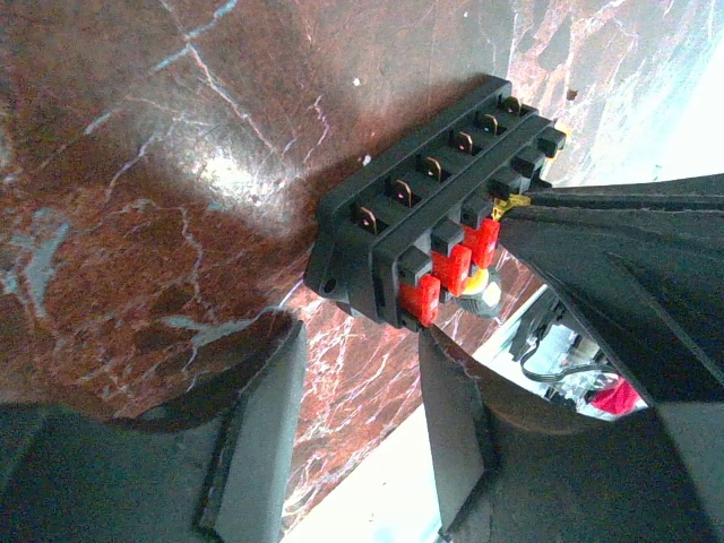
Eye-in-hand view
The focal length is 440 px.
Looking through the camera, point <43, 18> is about 64 millimeters away.
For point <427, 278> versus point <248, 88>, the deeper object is point <427, 278>.
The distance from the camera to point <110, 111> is 76 millimeters.
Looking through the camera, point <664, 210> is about 116 millimeters away.
